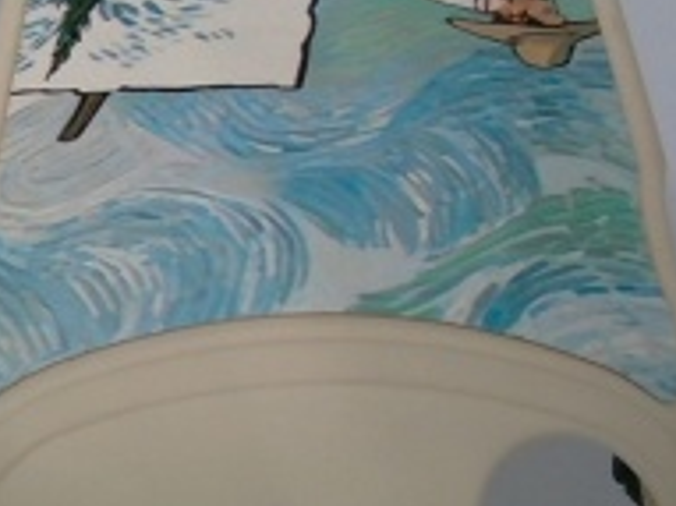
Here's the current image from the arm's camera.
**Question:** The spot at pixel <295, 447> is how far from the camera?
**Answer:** 6.6 cm

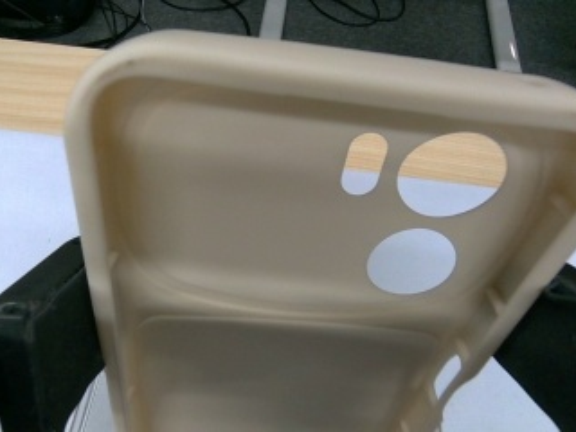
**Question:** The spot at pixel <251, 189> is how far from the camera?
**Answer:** 6.5 cm

